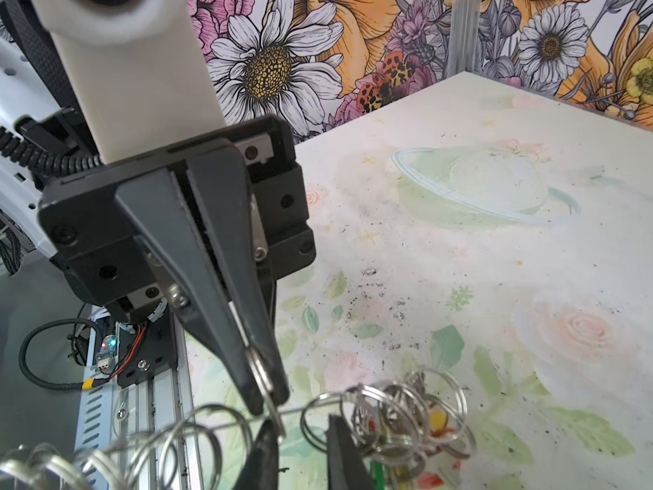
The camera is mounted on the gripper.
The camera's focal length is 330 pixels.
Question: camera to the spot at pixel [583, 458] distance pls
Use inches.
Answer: ~10.4 inches

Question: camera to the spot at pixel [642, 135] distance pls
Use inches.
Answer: ~20.0 inches

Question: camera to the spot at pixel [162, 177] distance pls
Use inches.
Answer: ~4.3 inches

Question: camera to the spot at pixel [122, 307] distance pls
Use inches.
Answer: ~5.6 inches

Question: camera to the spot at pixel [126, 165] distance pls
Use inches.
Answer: ~4.7 inches

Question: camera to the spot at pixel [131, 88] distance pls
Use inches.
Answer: ~4.4 inches

